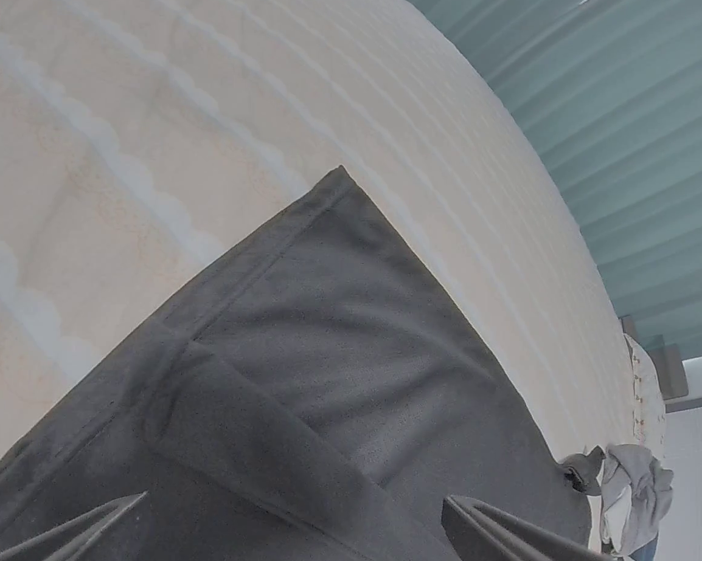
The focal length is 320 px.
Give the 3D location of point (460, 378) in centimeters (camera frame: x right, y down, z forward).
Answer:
(8.1, 6.8, 21.9)

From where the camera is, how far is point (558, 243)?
66.5 centimetres

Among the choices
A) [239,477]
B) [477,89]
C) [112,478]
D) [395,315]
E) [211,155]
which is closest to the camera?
[112,478]

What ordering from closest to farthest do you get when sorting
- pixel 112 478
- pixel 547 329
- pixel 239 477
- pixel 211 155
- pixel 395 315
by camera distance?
pixel 112 478
pixel 239 477
pixel 211 155
pixel 395 315
pixel 547 329

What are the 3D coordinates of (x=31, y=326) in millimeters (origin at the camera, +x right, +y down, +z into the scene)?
(-119, 11, 82)

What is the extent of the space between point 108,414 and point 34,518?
0.05m

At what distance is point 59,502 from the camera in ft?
0.19

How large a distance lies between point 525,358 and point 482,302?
0.317ft

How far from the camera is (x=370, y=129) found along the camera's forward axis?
0.968ft

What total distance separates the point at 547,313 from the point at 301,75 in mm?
427

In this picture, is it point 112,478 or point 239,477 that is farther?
point 239,477

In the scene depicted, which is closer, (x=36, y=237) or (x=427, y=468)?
(x=36, y=237)

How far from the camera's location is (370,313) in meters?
0.19

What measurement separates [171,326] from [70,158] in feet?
0.33

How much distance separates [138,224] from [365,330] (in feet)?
0.43

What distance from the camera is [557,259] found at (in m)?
0.59

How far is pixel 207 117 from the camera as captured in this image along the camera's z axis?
0.588ft

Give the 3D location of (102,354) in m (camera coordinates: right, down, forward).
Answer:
(-0.095, 0.025, 0.096)

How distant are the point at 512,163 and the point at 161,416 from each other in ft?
2.46

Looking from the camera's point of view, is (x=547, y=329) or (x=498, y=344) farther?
(x=547, y=329)

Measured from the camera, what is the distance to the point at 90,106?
0.13 m

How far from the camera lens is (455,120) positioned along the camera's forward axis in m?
0.50

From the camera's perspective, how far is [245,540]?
91 millimetres
